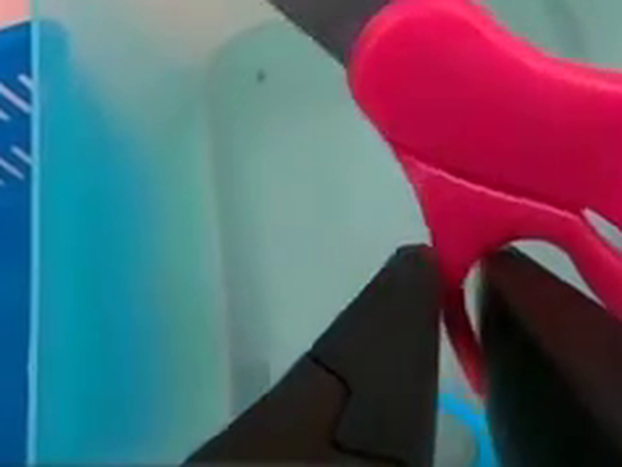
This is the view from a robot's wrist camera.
Q: Of the spot at pixel (329,216) and the spot at pixel (69,205), which is a longer way from the camera?
[a] the spot at pixel (69,205)
[b] the spot at pixel (329,216)
A: [b]
Q: What's the depth of the spot at pixel (140,11) in this frame?
[a] 51 millimeters
[b] 84 millimeters
[c] 222 millimeters
[d] 136 millimeters
A: [c]
Q: Is the camera closer to the spot at pixel (408,316) than to the spot at pixel (311,211)?
[a] Yes
[b] No
A: [a]
